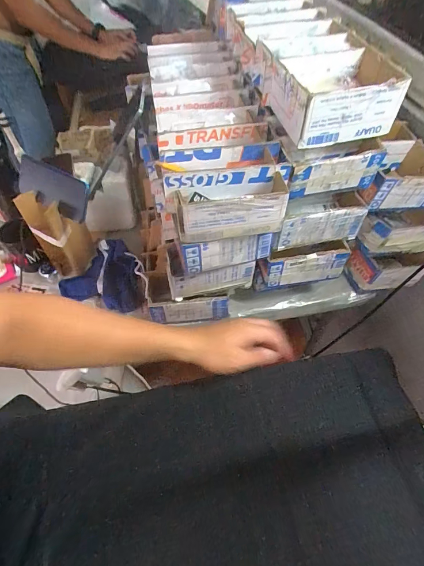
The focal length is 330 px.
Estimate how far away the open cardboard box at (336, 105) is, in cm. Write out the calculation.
Endpoints: (270, 104), (411, 82)
True size ≈ 21.8 cm
Size in the image = √((411 - 270)² + (104 - 82)²) = 143 px
Distance from the camera = focal length · true size / size in the image = 330 · 21.8 / 143 = 50.3 cm
